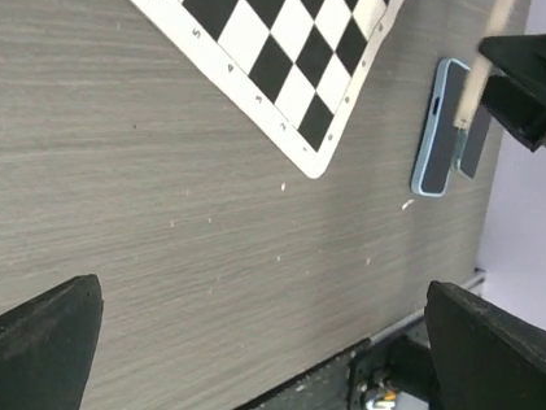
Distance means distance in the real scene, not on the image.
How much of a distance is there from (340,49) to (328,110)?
5.0 centimetres

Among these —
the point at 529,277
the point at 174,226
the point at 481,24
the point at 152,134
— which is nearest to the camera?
the point at 152,134

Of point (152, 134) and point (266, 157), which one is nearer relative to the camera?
point (152, 134)

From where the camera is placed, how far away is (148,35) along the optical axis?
320 mm

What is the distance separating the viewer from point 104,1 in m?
0.295

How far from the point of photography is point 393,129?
56.9cm

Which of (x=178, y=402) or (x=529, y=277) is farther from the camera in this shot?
(x=529, y=277)

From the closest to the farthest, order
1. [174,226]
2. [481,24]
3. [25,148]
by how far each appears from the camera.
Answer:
[25,148] < [174,226] < [481,24]

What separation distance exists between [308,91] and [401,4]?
15.2 centimetres

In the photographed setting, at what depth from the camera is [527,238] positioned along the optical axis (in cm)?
87.0

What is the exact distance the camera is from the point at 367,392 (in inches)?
25.59

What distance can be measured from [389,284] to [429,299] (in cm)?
52.2

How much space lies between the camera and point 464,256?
0.832 metres

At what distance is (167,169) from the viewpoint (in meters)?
0.355

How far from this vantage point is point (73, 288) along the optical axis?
12.9 cm

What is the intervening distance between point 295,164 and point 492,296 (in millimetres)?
615

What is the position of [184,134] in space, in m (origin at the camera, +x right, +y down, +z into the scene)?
(-0.056, -0.045, 0.359)

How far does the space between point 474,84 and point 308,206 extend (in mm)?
166

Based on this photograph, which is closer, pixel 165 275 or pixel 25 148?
pixel 25 148

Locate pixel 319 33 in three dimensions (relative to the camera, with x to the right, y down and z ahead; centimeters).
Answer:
(3.6, -13.4, 44.0)

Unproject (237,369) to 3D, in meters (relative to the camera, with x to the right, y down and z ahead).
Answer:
(-0.029, 0.137, 0.464)

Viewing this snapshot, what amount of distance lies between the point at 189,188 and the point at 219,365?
0.156 m

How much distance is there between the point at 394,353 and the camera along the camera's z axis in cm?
67.4
